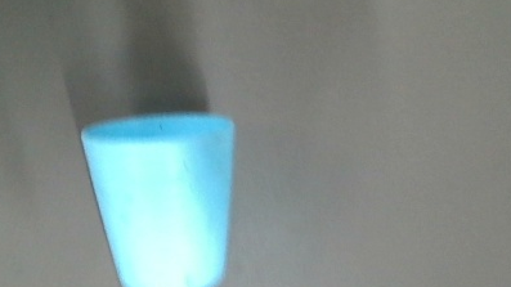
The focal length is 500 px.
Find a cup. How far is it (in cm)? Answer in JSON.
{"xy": [158, 166], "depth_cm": 22.0}
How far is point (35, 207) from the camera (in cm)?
27.6
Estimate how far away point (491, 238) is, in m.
0.330
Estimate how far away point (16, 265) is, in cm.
27.8
